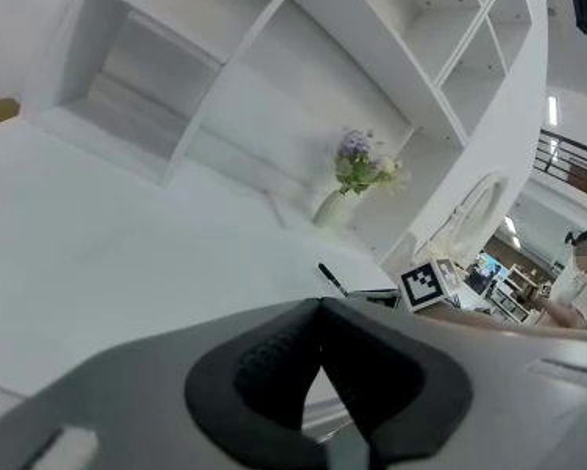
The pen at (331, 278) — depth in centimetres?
The depth is 51.6 cm.
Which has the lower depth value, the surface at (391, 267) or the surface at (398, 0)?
It looks like the surface at (398, 0) is nearer.
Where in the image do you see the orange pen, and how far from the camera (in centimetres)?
I can't tell, because I don't see any orange pen.
